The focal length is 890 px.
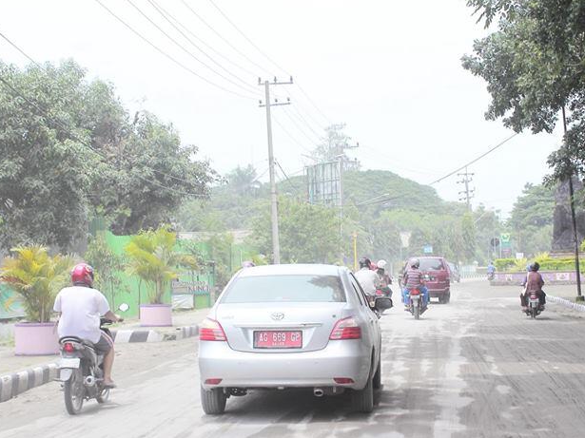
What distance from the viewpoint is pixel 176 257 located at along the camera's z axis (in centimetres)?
2246

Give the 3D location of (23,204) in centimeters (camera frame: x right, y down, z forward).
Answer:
(-938, -50, 3110)

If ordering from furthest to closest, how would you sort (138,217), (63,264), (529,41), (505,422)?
(138,217) > (529,41) > (63,264) > (505,422)

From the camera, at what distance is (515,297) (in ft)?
131

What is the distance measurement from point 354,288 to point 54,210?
23.6 metres

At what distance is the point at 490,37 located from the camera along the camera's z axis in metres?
26.2

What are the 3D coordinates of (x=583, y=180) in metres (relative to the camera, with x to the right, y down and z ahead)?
(8.22, -1.10, 24.83)

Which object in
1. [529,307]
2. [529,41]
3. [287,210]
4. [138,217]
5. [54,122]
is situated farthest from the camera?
[287,210]

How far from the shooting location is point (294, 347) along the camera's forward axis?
8.16m

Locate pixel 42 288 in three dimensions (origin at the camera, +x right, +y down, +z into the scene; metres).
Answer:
(-4.34, 1.21, 15.49)

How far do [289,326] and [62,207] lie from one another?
80.9ft

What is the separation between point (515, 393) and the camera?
9631 mm

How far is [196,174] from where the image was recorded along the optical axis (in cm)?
4178

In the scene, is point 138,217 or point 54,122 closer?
point 54,122

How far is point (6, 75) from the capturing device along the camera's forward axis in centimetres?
3107

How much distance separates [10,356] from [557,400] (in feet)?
33.0

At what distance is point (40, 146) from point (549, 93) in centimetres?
1745

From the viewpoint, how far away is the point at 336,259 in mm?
69996

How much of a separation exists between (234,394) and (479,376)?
372 centimetres

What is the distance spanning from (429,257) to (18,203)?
49.8ft

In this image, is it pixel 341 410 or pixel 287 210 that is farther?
pixel 287 210

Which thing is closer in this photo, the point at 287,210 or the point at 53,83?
the point at 53,83

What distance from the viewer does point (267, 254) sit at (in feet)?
206
